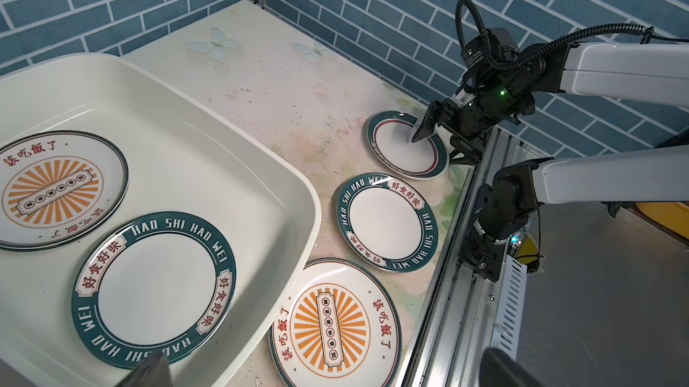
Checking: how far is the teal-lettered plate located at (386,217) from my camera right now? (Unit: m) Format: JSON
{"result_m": 0.551}
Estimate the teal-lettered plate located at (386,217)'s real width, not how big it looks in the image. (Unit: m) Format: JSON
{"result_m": 0.184}
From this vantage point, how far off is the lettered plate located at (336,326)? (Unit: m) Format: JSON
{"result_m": 0.428}
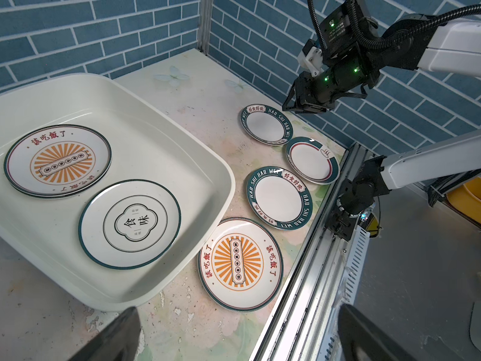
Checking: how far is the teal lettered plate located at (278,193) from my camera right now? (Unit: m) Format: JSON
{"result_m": 0.539}
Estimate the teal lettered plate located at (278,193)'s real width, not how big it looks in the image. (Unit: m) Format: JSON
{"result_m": 0.182}
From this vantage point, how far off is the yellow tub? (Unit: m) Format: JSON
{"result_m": 0.644}
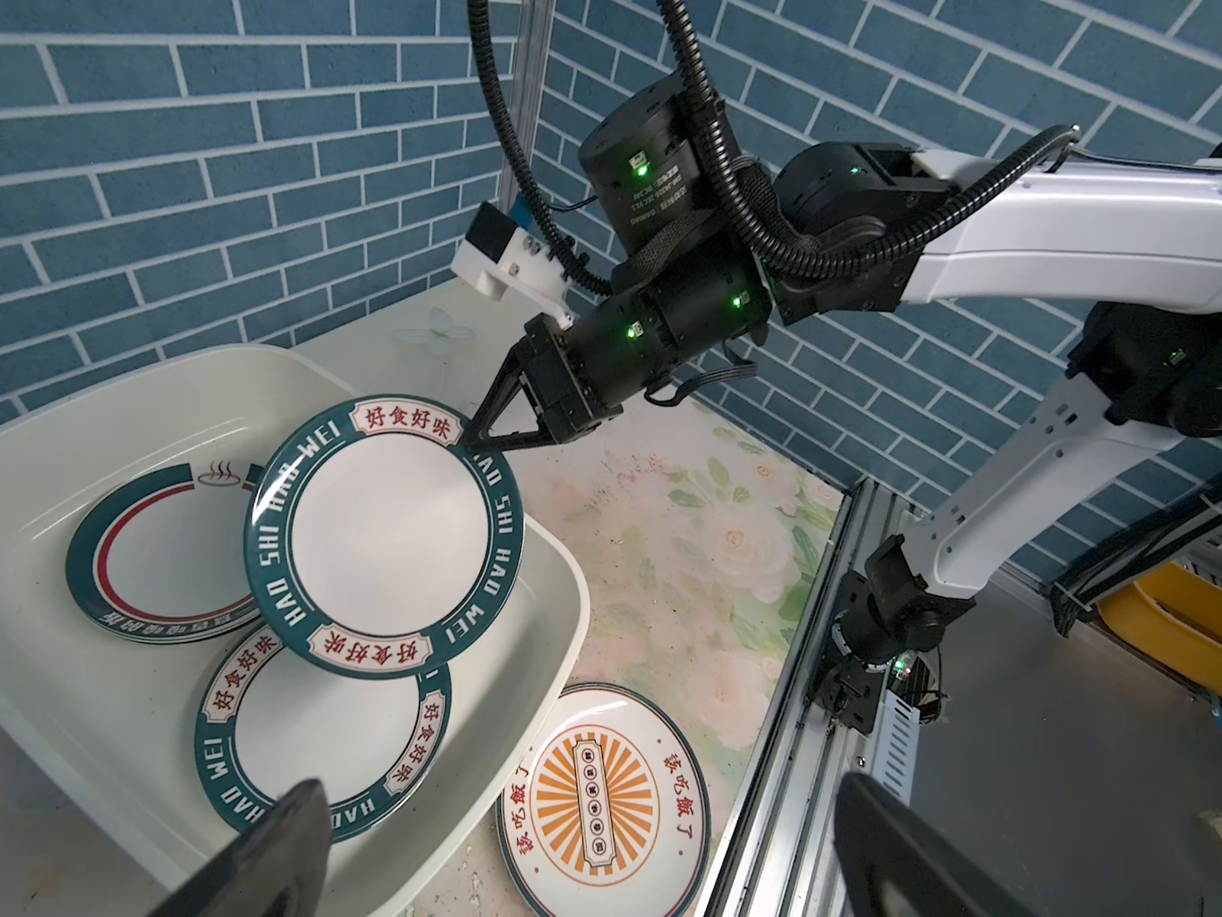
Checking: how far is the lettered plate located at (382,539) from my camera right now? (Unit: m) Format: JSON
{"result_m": 0.333}
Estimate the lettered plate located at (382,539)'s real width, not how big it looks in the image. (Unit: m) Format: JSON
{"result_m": 0.164}
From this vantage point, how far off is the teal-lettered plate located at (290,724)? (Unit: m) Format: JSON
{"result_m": 0.397}
